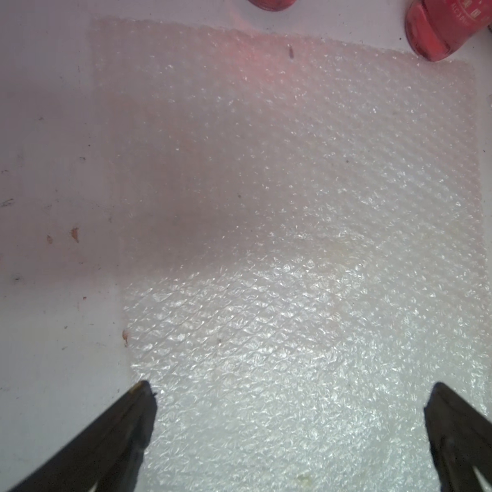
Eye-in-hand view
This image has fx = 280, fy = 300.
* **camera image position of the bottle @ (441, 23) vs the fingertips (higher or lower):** higher
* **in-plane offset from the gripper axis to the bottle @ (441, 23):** 12.6 cm right; 13.5 cm up
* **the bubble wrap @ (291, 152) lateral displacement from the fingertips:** 0.5 cm right
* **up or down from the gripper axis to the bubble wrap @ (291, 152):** up
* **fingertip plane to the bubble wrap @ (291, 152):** 14.3 cm
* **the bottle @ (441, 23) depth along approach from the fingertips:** 20.9 cm
